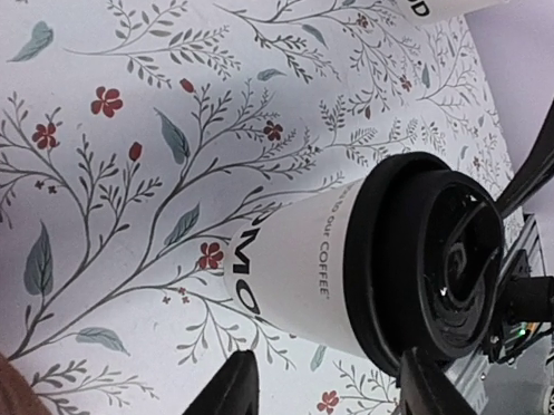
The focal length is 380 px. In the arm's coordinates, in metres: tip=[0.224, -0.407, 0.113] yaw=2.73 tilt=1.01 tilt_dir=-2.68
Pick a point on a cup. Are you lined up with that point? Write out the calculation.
Cup: pixel (368, 269)
Going straight down, the gripper lands at: (171, 320)
Offset right in the picture ≈ 0.015 m
Offset up in the picture ≈ 0.027 m
Picture right, in the arm's axes = (cos(yaw), sin(yaw)) = (cos(2.73), sin(2.73)) = (-0.916, 0.400)
Picture up, in the arm's axes = (-sin(yaw), cos(yaw)) = (-0.400, -0.916)
Move = offset right × picture right + offset up × picture up = 0.015 × (-0.916, 0.400) + 0.027 × (-0.400, -0.916) = (-0.025, -0.019) m
Target = tip + move = (0.224, -0.407) + (-0.025, -0.019) = (0.199, -0.426) m
Distance to move = √((-0.025)² + (-0.019)²) = 0.031 m
Lined up (within 0.02 m)? 0.031 ≥ 0.02, so no
